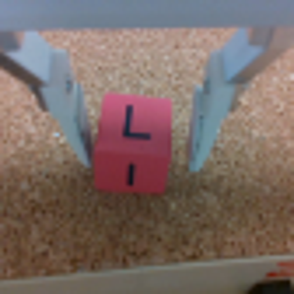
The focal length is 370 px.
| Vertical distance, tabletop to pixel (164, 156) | 18 mm. |
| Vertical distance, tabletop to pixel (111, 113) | 21 mm. |
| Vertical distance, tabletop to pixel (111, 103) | 22 mm. |
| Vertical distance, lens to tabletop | 166 mm. |
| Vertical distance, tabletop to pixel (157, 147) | 19 mm. |
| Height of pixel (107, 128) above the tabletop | 20 mm. |
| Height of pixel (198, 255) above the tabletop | 0 mm. |
